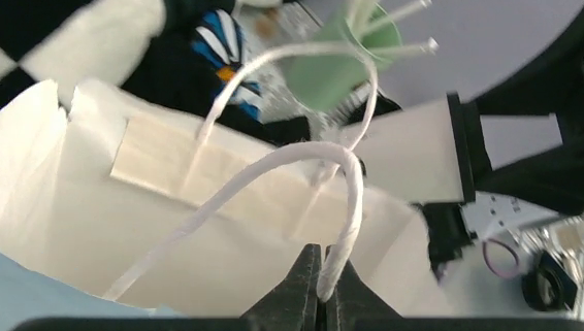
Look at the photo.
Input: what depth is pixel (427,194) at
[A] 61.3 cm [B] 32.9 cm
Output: [B]
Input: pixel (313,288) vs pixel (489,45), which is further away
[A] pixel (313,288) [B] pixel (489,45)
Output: [B]
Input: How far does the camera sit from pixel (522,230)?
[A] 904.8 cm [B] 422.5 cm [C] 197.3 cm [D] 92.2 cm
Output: [D]
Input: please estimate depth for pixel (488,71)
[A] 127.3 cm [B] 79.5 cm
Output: [B]
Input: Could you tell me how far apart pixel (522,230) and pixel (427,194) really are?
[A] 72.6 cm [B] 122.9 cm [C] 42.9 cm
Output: [A]
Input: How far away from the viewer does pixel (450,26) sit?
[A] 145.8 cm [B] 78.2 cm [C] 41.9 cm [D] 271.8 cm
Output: [B]
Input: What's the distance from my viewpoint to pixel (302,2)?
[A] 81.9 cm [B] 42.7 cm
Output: [A]
